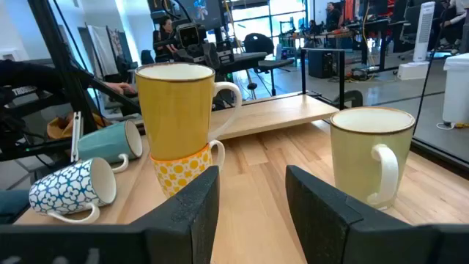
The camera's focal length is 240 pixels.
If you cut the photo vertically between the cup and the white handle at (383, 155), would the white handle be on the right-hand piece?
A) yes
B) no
A) yes
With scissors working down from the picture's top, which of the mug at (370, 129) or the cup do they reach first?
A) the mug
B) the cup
A) the mug
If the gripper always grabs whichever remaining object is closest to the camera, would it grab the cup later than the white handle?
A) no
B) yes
B) yes
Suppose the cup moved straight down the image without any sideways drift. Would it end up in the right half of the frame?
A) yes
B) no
B) no
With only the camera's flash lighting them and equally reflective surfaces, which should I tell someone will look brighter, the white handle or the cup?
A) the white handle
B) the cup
A) the white handle
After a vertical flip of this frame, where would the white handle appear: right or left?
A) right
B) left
A) right
